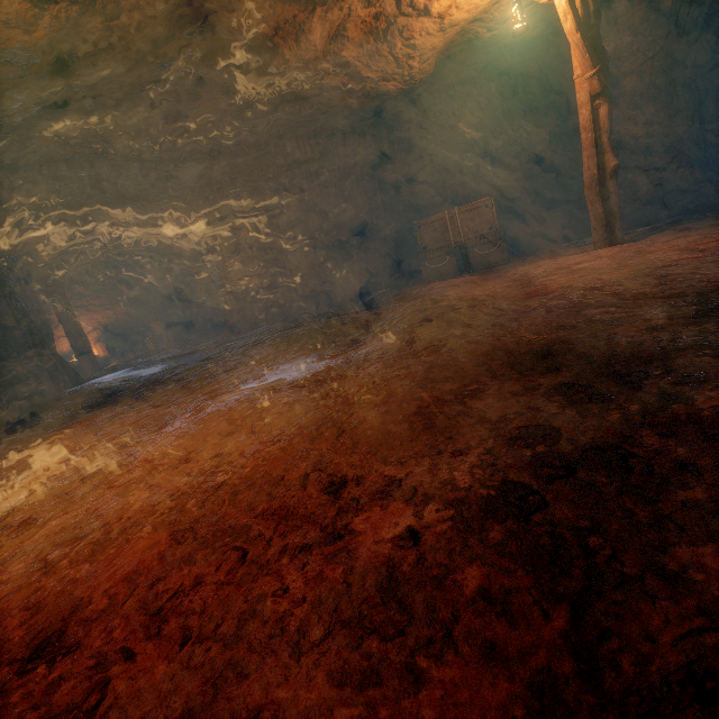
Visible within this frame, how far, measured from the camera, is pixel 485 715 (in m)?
0.70

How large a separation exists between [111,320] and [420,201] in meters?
15.4

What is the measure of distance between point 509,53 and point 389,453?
12155 mm

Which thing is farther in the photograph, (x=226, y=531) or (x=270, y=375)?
(x=270, y=375)

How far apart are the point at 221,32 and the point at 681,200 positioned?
1019 centimetres

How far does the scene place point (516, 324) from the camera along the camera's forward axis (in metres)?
3.08

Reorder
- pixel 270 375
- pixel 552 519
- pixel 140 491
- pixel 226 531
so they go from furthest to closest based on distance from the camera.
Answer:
1. pixel 270 375
2. pixel 140 491
3. pixel 226 531
4. pixel 552 519

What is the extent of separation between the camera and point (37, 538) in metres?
1.83

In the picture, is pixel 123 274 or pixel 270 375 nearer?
pixel 270 375

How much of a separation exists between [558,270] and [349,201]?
937 centimetres

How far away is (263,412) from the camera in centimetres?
255

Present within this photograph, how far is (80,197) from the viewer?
30.3 ft

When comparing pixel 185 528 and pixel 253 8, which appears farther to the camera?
pixel 253 8

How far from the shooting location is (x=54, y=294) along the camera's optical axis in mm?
12320

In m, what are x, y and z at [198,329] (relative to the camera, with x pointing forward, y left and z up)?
(16.78, 7.53, 1.39)

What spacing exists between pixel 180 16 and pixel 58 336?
16.3 m

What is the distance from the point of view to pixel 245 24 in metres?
5.25

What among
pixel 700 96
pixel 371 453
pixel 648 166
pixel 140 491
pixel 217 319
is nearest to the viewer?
pixel 371 453

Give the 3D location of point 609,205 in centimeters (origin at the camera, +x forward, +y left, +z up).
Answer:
(639, -444, 274)

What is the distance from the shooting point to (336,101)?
8516mm

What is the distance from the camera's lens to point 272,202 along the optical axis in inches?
471

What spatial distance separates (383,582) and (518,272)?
6.63m

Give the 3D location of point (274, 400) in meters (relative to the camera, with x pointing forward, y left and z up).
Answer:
(2.73, 0.65, -0.31)
